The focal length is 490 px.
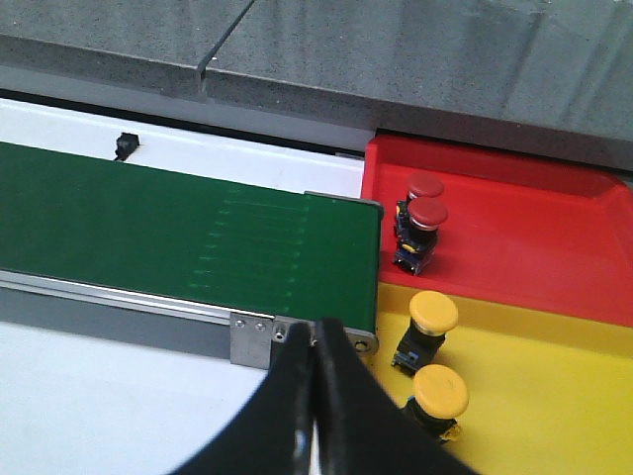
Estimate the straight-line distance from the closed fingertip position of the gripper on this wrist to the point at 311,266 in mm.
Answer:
289

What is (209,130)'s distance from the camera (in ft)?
2.165

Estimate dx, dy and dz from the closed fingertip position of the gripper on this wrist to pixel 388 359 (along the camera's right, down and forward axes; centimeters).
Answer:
(6.3, 8.6, 31.3)

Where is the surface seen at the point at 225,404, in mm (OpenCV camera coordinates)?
(-69, 140, 385)

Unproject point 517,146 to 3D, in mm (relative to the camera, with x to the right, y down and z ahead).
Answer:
(247, -95, 592)

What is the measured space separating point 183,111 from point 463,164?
1.219 feet

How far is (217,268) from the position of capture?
1.291 ft

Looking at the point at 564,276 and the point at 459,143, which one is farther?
the point at 459,143

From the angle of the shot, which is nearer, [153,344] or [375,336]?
[375,336]

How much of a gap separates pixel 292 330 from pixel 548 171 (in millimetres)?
595

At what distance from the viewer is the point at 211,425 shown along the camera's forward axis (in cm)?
37.2

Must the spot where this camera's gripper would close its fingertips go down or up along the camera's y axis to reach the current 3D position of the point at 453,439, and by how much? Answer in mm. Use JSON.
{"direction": "down", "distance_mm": 126}

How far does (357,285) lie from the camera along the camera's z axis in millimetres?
396

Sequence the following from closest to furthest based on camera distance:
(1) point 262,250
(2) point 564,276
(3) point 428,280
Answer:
(1) point 262,250, (3) point 428,280, (2) point 564,276

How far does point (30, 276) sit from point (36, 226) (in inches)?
2.14

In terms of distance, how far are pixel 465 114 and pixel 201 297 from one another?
381 millimetres

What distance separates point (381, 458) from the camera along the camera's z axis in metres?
0.064

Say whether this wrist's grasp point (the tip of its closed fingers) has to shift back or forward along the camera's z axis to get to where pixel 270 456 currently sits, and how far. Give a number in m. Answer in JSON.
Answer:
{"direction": "back", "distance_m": 0.052}

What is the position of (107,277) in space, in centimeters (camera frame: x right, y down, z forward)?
(-15.8, 4.0, 37.5)

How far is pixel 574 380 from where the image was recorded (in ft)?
1.407

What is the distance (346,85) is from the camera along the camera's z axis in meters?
0.595

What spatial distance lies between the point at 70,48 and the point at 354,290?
0.467 m

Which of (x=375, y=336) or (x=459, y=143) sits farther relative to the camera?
(x=459, y=143)

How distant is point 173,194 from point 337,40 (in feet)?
1.234

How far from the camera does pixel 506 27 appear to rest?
0.810m

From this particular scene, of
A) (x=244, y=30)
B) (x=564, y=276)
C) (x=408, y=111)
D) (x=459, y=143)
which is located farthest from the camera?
(x=244, y=30)

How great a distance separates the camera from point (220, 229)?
0.426 meters
